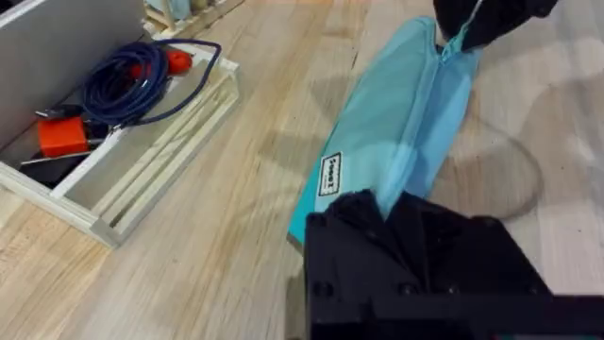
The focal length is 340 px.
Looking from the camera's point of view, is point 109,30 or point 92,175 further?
point 109,30

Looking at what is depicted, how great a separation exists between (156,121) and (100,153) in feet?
0.169

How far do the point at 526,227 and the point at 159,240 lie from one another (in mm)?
292

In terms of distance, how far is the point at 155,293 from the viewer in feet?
0.797

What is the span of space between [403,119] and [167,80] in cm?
20.4

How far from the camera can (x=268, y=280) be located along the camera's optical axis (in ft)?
0.820

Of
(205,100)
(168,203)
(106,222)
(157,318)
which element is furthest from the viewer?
(205,100)

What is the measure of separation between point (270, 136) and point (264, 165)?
3.3cm

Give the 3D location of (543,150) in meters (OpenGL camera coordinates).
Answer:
(0.228, 0.021, -0.321)

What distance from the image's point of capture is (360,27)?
415 mm

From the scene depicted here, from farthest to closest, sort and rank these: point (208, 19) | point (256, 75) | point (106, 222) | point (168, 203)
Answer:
point (208, 19) > point (256, 75) > point (168, 203) > point (106, 222)

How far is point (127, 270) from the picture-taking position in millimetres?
251

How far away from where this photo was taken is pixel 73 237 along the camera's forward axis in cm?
26.4

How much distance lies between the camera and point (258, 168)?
302 mm

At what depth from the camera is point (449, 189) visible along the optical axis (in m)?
0.296

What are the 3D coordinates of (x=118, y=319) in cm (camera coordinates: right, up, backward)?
(-12.3, -9.9, -23.3)

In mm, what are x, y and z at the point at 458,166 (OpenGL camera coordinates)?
(143, 6, -309)

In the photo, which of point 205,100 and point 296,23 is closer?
point 205,100

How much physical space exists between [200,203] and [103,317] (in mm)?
102

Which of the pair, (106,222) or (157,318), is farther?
(106,222)

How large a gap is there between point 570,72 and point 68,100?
50.3 centimetres

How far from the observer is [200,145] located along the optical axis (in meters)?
0.311

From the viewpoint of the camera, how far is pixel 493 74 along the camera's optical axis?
0.377m
